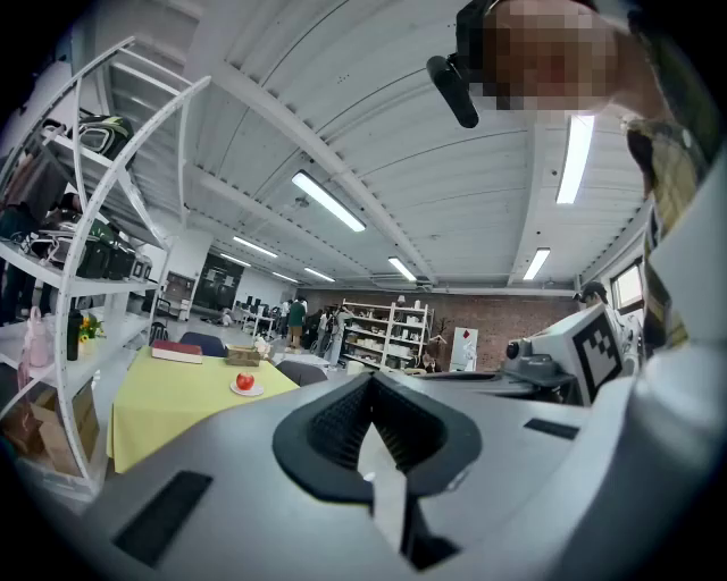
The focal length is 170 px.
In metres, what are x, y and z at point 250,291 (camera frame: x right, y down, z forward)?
(-3.938, 0.064, 5.242)

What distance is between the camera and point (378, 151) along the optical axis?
1.563 m

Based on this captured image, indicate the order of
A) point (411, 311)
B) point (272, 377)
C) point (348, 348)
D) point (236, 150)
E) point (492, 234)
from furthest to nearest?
1. point (348, 348)
2. point (411, 311)
3. point (492, 234)
4. point (236, 150)
5. point (272, 377)

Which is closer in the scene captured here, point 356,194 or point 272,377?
point 272,377

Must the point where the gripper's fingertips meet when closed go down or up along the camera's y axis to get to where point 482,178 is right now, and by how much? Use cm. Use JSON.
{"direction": "up", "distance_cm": 131.6}

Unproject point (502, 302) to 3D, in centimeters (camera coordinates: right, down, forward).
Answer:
(358.6, 34.7, 379.8)

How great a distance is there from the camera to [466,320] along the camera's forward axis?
4.150 metres

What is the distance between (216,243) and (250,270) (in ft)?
5.293

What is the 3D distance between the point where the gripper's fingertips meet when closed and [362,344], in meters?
5.302

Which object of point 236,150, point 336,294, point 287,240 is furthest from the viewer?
point 336,294

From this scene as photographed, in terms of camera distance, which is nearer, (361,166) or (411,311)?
(361,166)

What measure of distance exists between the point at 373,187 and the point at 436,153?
3.051ft

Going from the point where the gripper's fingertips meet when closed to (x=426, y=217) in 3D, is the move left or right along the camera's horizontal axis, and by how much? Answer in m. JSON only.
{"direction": "right", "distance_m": 0.937}

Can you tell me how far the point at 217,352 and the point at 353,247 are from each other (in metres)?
3.468

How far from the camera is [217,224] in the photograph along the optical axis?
11.946ft

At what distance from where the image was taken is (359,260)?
4.755 m

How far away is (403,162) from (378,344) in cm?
449.9

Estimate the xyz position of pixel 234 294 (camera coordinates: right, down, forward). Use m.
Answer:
(-4.659, 0.188, 5.251)

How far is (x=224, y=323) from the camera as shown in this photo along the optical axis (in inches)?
195.30

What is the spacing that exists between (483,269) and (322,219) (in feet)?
12.338

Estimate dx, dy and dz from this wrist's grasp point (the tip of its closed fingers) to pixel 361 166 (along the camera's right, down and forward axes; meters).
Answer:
(-0.053, -1.529, 1.687)

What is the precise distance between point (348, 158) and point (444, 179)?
116.1 cm

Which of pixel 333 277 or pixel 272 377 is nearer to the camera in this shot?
pixel 272 377

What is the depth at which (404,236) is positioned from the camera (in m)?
3.024

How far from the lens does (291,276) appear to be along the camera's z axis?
5.640 m

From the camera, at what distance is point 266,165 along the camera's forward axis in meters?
1.886

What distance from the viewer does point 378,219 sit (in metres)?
2.459
